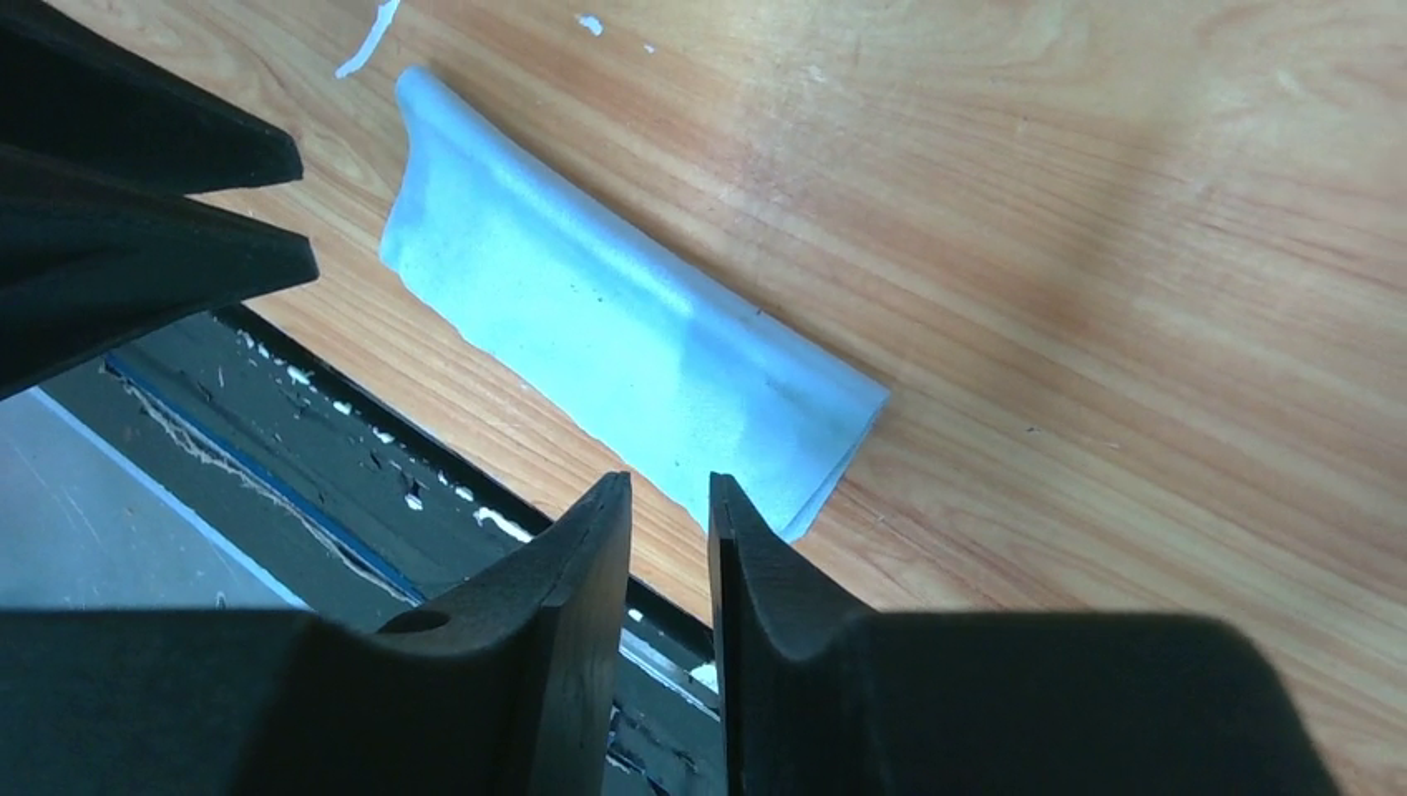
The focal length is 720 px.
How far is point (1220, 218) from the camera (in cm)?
11.8
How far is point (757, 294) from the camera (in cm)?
16.3
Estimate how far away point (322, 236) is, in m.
0.225
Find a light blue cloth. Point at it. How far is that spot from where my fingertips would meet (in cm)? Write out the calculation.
Where the fingertips would meet: pixel (668, 488), depth ≈ 14.9 cm
Light blue cloth: pixel (681, 377), depth ≈ 17.8 cm
Forward = object depth - fingertip depth = 17.8 - 14.9 = 2.9 cm
Right of the fingertips ≈ 0.2 cm
Down from the fingertips ≈ -2.4 cm
Total distance = √(forward² + right² + down²) = √(2.9² + 0.2² + (-2.4)²) = 3.8 cm
